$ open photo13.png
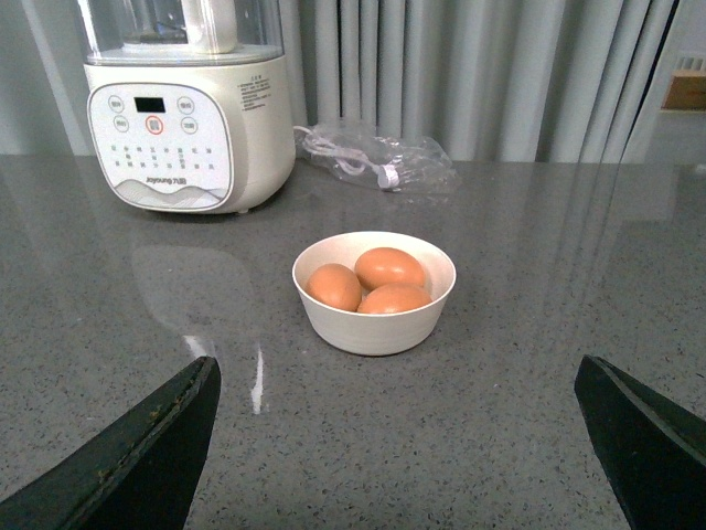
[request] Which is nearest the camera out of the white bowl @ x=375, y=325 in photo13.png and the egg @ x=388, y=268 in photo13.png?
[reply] That's the white bowl.
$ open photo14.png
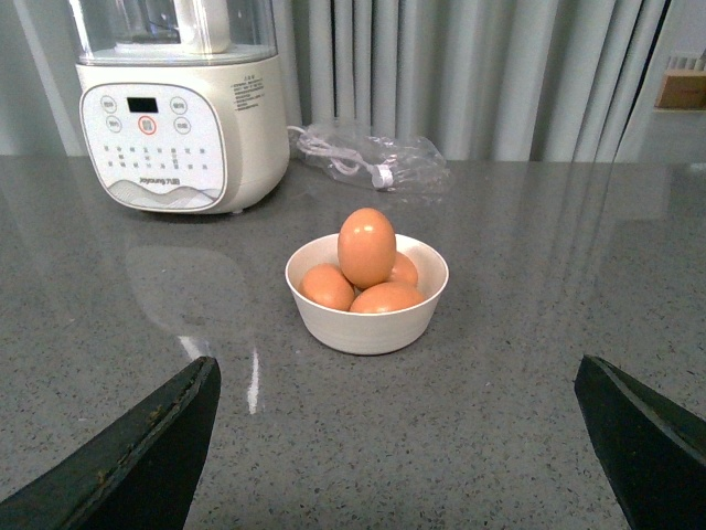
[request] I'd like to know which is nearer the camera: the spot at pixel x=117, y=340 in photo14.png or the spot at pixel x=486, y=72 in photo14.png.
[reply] the spot at pixel x=117, y=340 in photo14.png
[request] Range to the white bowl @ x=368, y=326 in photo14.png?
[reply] 11.1 in from the camera.
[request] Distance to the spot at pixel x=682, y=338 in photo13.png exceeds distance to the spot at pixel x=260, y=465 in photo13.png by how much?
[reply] By about 3.5 in.
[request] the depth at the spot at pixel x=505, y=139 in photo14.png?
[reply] The depth is 28.0 in.
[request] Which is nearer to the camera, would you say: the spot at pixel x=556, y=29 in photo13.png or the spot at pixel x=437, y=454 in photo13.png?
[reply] It's the spot at pixel x=437, y=454 in photo13.png.
